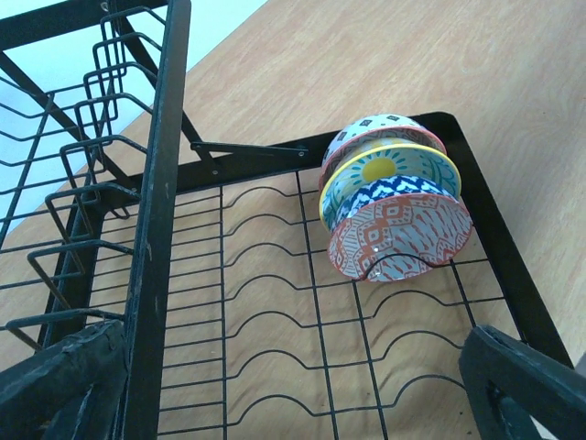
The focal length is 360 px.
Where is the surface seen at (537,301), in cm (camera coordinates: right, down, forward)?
(17.7, 6.0, 25.3)

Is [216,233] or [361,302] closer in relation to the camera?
[361,302]

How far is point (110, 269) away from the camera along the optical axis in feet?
1.365

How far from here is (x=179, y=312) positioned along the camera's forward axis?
1.229ft

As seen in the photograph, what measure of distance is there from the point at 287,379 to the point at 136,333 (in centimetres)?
24.9

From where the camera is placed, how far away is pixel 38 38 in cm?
24.9

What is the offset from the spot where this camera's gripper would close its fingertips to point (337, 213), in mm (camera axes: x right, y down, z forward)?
(38, -37, 198)

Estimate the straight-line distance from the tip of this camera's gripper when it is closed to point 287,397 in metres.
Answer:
0.251

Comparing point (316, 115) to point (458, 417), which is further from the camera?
point (316, 115)

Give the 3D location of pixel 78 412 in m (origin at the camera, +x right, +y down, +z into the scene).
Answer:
(-0.048, 0.044, 0.080)

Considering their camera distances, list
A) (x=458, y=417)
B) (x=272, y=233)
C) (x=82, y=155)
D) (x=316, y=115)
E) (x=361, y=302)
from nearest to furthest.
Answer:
(x=458, y=417) → (x=361, y=302) → (x=272, y=233) → (x=316, y=115) → (x=82, y=155)

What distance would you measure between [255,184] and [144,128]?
0.720 ft

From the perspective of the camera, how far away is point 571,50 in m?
0.446

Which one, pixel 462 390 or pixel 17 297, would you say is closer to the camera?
pixel 462 390

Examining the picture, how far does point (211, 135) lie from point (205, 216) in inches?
5.22

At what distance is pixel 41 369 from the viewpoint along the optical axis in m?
0.067

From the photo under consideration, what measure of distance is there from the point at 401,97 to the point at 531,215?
0.693 ft

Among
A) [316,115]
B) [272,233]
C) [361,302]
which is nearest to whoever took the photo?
[361,302]

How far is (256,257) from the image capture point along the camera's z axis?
39.0cm

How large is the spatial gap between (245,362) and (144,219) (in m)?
0.250

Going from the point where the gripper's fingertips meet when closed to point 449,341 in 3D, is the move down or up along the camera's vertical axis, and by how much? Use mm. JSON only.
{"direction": "down", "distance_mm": 69}

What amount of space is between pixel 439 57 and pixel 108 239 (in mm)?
495

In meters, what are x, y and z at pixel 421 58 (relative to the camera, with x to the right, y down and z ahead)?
(0.181, -0.219, 0.491)

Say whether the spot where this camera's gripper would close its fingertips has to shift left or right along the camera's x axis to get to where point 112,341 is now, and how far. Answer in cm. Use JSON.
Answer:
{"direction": "left", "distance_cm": 4.4}

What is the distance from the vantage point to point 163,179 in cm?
14.2

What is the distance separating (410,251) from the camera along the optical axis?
13.43 inches

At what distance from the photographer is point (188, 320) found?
0.369m
